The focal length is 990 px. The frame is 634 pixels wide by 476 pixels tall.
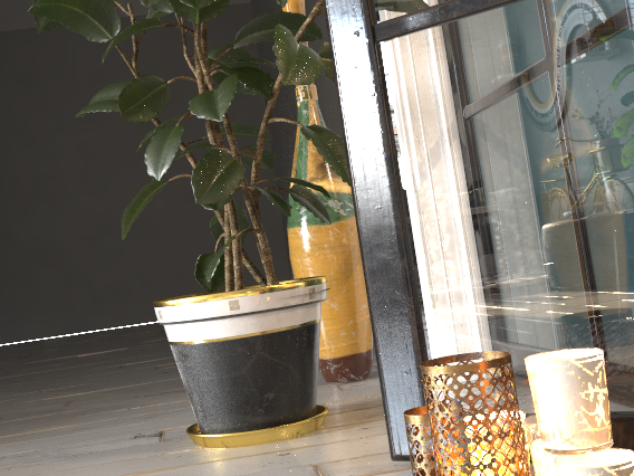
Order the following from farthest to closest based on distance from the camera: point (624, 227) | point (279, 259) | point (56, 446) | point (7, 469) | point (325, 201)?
point (279, 259) > point (325, 201) > point (56, 446) > point (7, 469) > point (624, 227)

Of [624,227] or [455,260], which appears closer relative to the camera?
[624,227]

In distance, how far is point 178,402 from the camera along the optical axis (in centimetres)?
270

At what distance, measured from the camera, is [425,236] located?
147 centimetres

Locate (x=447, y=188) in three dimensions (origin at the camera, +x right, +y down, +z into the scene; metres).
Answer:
(0.19, -0.07, 1.45)

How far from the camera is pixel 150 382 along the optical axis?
10.9 feet

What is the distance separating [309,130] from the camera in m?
1.93

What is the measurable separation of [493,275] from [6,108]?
24.6 ft

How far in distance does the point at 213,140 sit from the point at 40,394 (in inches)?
69.8

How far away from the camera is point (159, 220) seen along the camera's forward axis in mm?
8368

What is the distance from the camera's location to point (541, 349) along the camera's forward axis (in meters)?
1.38

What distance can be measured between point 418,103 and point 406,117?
0.09ft

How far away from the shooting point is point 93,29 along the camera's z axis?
2.03 m

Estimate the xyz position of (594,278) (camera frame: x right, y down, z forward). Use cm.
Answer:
(37, 5, 133)

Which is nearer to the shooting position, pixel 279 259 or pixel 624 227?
pixel 624 227

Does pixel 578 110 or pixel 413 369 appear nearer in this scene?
pixel 578 110

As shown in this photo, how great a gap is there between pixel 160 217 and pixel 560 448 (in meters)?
7.53

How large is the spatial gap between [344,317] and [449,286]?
113 centimetres

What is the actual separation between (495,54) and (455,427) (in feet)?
1.70

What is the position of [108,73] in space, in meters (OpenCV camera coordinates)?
(-1.79, -1.41, 8.37)

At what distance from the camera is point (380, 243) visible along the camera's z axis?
1.51 metres

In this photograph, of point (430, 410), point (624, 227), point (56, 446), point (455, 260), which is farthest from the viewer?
point (56, 446)

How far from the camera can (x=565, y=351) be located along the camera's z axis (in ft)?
3.56
